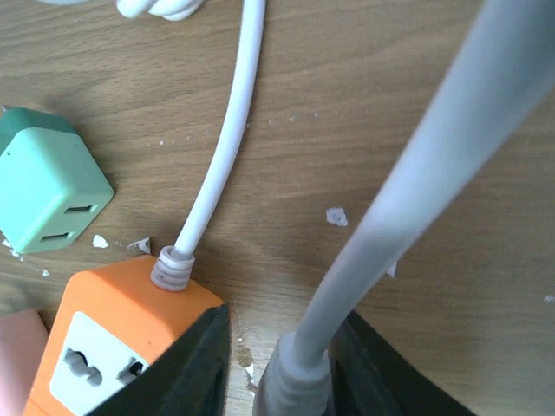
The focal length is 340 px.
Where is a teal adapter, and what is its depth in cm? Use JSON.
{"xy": [55, 188], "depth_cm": 12.2}
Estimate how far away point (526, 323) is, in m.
0.094
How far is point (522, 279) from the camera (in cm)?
9.4
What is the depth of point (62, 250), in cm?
15.7
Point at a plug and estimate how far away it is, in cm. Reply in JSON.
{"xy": [116, 322], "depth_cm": 10.6}
